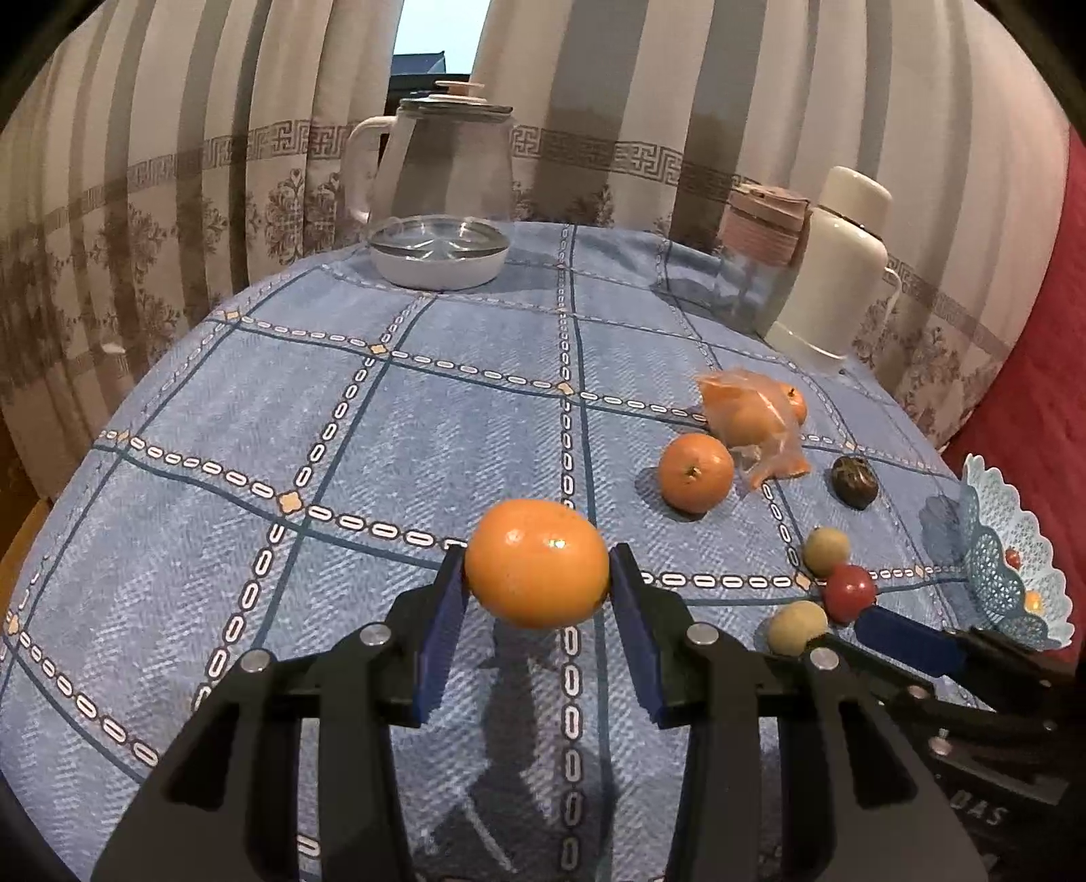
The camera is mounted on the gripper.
Query: After a 90-degree counterclockwise rotation of the image, is the red tomato at (850,589) positioned above or below the round orange citrus fruit at (533,558)?
Result: above
Query: If the round orange citrus fruit at (533,558) is to end up where the red tomato at (850,589) is now, must it go right or left in the camera view?
Result: right
